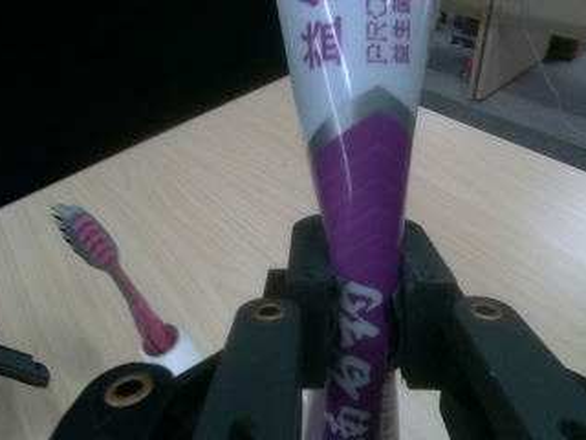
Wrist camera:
1. At which pixel can you see the toothbrush, and how far away, in metres?
(110, 266), 0.166 m
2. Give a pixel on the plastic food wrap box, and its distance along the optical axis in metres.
I don't see a plastic food wrap box.
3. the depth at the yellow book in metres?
I can't tell, because I don't see any yellow book.
